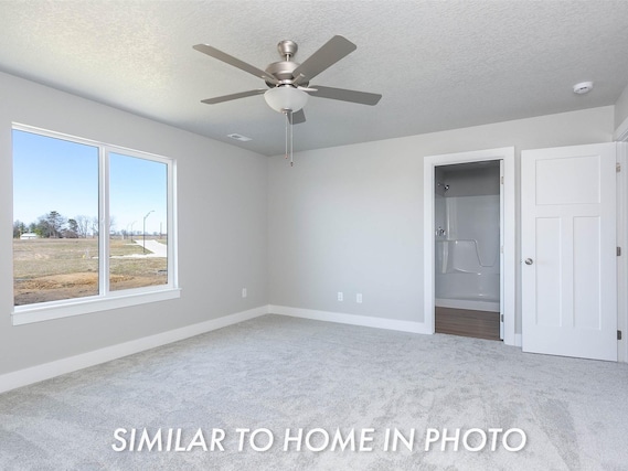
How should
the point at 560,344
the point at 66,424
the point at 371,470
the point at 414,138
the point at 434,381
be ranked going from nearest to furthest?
1. the point at 371,470
2. the point at 66,424
3. the point at 434,381
4. the point at 560,344
5. the point at 414,138

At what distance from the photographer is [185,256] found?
4.19 metres

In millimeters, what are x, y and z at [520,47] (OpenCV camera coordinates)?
(1375, -1249, 2306)

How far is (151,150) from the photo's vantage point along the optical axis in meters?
3.83

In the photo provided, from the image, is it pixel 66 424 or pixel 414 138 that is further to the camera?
pixel 414 138

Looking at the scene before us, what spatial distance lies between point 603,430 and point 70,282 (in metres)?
4.17

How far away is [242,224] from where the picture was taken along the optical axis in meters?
5.02

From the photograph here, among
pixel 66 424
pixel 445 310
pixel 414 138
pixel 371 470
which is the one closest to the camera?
pixel 371 470

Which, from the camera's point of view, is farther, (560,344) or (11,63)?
(560,344)

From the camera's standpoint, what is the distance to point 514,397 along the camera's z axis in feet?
8.14

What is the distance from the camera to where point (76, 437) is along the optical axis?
2047 millimetres

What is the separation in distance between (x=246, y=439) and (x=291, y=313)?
10.7 ft

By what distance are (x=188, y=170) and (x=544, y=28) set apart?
364 cm

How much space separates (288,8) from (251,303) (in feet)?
13.2

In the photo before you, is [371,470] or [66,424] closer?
[371,470]

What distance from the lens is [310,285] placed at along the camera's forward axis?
5122mm

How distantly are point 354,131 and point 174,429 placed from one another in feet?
11.3

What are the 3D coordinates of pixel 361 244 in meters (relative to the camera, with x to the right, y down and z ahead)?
(0.65, 0.12, 4.73)

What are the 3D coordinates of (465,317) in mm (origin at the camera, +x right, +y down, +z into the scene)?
(2219, 1197, 5088)

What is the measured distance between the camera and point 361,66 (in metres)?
2.54

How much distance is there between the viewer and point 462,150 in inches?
159

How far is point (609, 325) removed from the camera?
3.20 metres

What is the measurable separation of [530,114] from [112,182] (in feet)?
14.2
